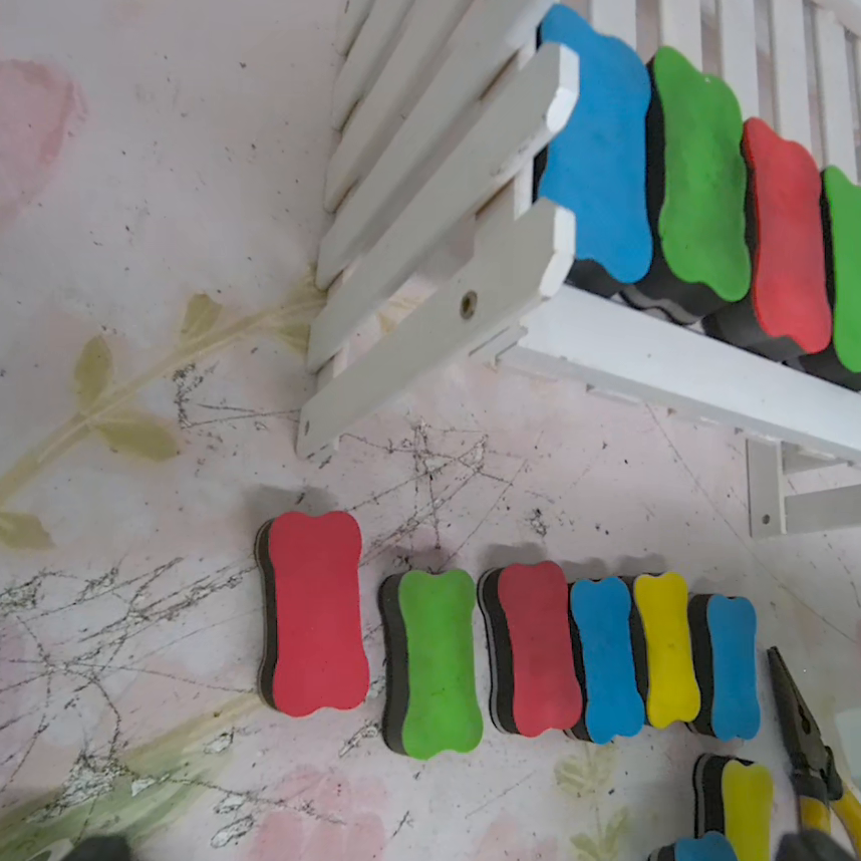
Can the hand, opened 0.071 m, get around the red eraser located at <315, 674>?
Yep
